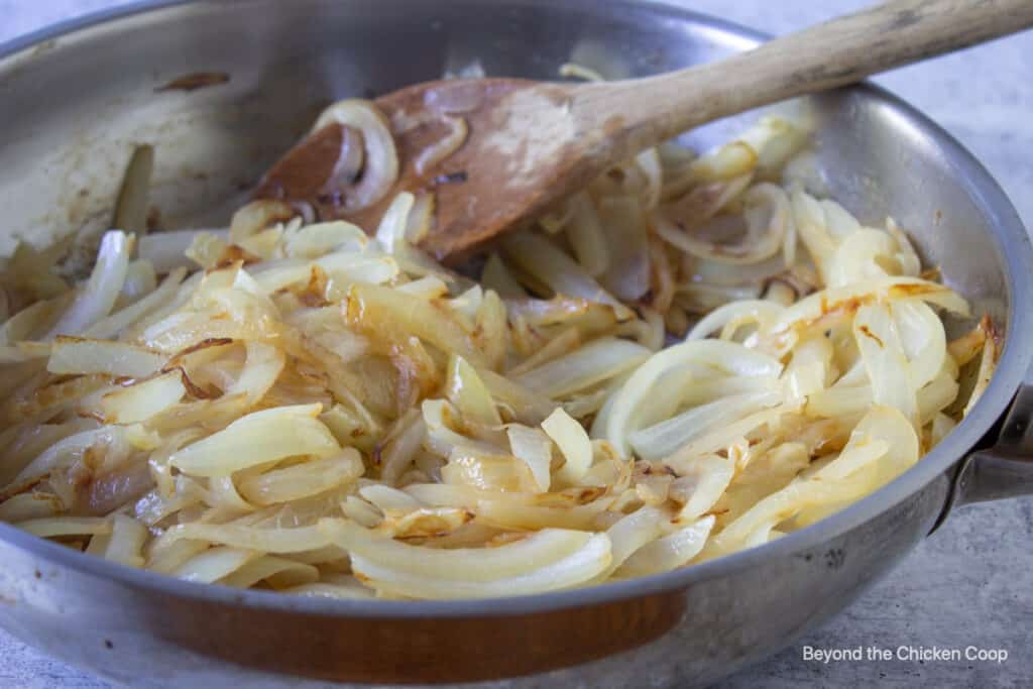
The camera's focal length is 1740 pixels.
Looking through the camera, the sliced onion at pixel column 257, row 441 is about 45.5 centimeters away.
Going straight from the browned residue in pan at pixel column 196, row 81 to the sliced onion at pixel column 257, row 441 covers 18.8 centimeters.
The browned residue in pan at pixel column 196, row 81 sits 59.7 centimeters from the camera.
A straight line from the point at column 249, row 231 to the point at column 3, row 253 would be 7.8 centimeters long.
The distance between the lens and the point at column 249, row 231 is 57.5 centimeters.
The image puts the point at column 3, row 253 at a depth of 55.6 centimeters.
The camera's distance to the point at column 1005, row 134 is greater than its distance to the point at column 89, row 41 by 14.1 centimeters.
distance from the point at column 1005, row 134 to the point at column 89, row 41 is roughly 36.6 centimeters
